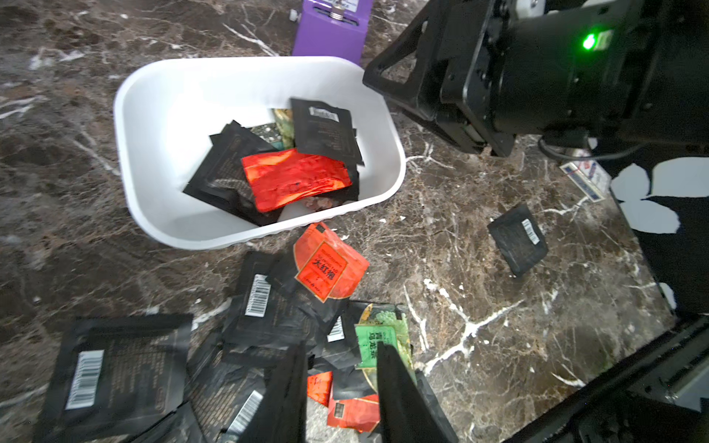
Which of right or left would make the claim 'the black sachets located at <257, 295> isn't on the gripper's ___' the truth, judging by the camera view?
right
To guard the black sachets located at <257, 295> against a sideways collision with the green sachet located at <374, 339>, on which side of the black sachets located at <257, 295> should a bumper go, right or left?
right
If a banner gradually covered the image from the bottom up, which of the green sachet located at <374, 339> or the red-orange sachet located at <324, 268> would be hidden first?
the green sachet
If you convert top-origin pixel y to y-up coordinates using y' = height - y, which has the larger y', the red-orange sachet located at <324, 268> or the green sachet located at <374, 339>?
the red-orange sachet
